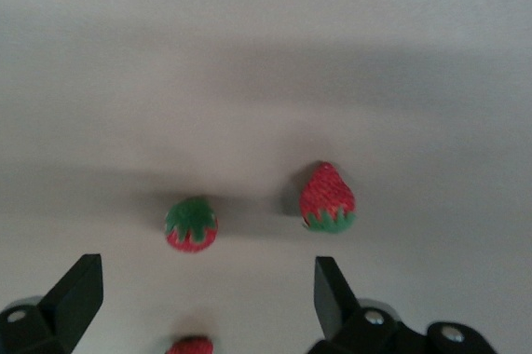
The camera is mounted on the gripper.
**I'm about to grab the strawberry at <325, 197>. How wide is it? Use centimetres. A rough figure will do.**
Best guess: 3 centimetres.

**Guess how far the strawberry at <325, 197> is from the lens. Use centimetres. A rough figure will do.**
19 centimetres from the camera.

